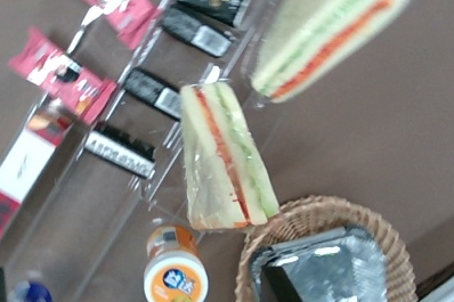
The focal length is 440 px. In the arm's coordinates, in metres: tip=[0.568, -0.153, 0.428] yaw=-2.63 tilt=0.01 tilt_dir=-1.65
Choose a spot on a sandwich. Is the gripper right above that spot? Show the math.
Sandwich: at (332, 22)
Going straight down, the gripper lands at: (157, 122)
Offset right in the image ≈ 0.148 m
Offset up in the image ≈ 0.104 m
Image right, in the arm's axes = (cos(yaw), sin(yaw)) = (cos(-2.63), sin(-2.63)) = (-0.872, -0.490)
Image up, in the arm's axes = (-sin(yaw), cos(yaw)) = (0.490, -0.872)
Move = offset right × image right + offset up × image up = 0.148 × (-0.872, -0.490) + 0.104 × (0.490, -0.872) = (-0.078, -0.163) m
Goal = tip + move = (0.568, -0.153) + (-0.078, -0.163) = (0.490, -0.316) m
Length of the move = √((-0.078)² + (-0.163)²) = 0.181 m
Lined up (within 0.02 m)? 0.181 ≥ 0.02, so no
